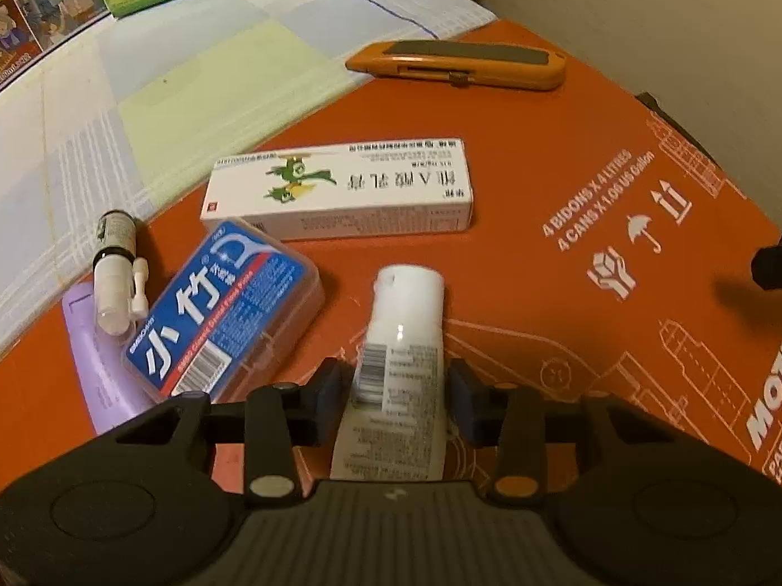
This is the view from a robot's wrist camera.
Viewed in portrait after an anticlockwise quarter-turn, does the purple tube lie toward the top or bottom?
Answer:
bottom
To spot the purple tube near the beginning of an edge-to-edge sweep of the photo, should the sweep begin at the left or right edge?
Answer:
left
